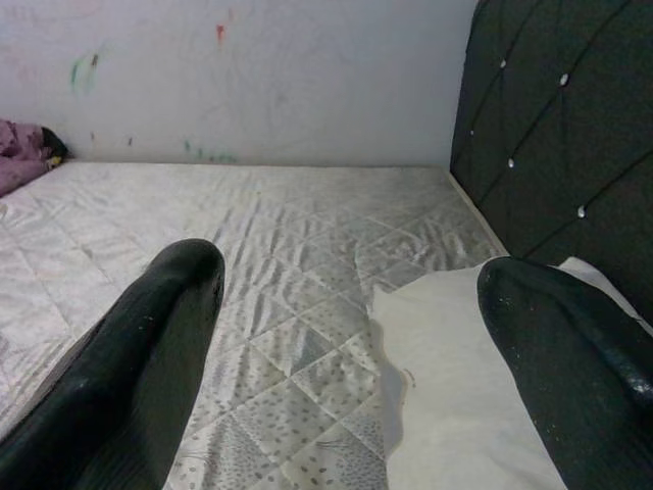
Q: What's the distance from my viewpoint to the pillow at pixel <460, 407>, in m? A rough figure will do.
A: Somewhere near 0.37 metres.
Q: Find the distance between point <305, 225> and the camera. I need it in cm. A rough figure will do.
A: Its depth is about 98 centimetres.
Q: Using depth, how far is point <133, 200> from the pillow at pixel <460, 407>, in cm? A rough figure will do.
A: The distance is about 98 centimetres.
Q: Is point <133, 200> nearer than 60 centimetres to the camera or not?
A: No
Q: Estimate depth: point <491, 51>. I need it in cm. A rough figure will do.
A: About 97 centimetres from the camera.
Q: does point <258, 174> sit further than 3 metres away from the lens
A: No
